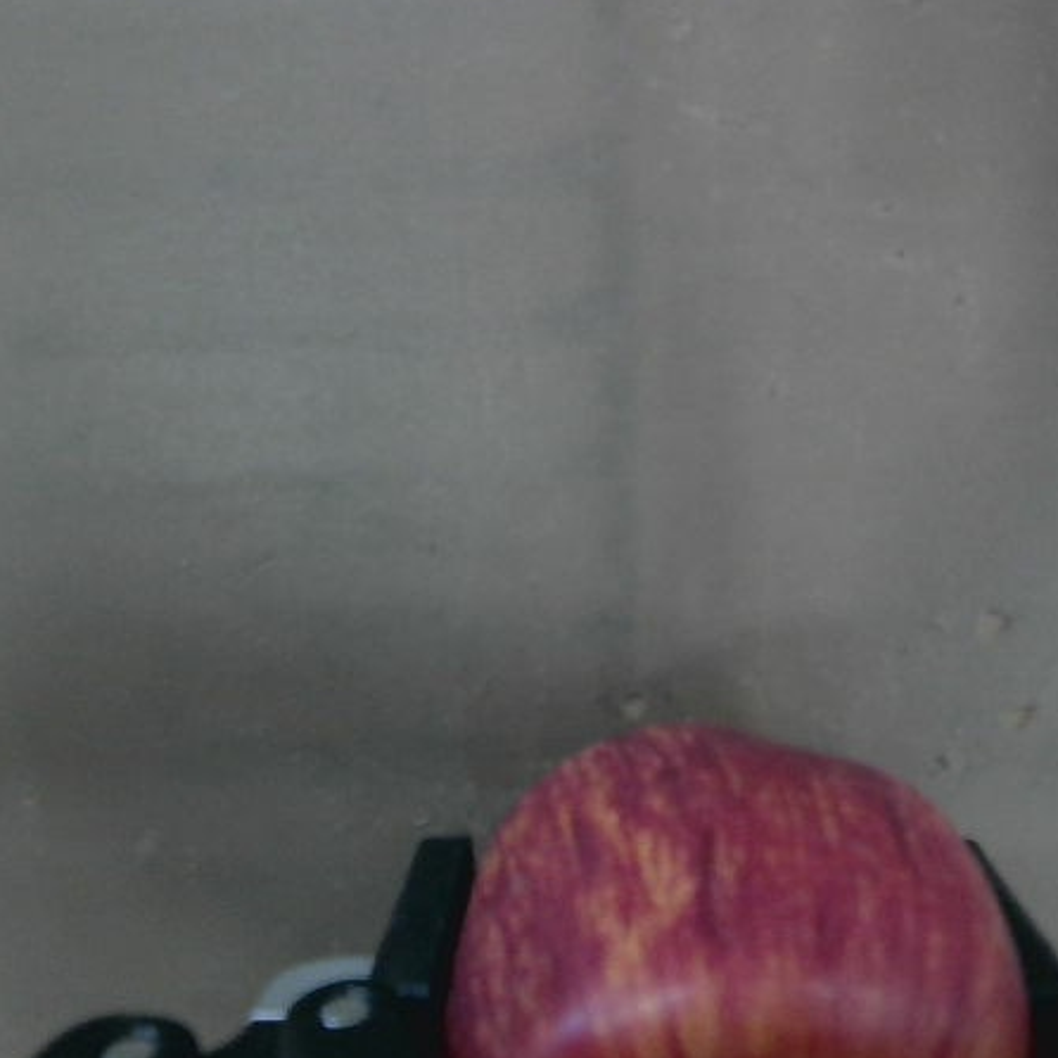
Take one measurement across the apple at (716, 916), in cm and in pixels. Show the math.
Physical size ~ 5.4 cm
Opposite edges: (468, 916), (1002, 916)
Size in the image = 1002 - 468 = 534 px
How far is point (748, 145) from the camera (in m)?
0.139
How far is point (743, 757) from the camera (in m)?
0.120
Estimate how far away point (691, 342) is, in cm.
14.4
